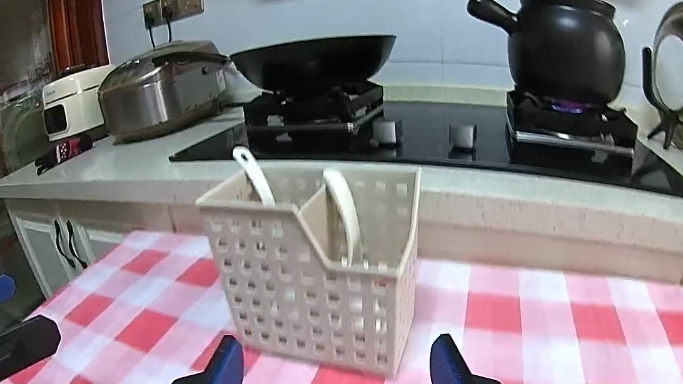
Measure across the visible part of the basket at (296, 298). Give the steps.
Actual size ≈ 15.8 cm
Edge pixels: (301, 358), (309, 166)
Size in pixels = √((309 - 301)² + (358 - 166)²) = 192 px
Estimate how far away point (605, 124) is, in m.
0.46
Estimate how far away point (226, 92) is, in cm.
103.7
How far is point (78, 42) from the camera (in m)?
1.05
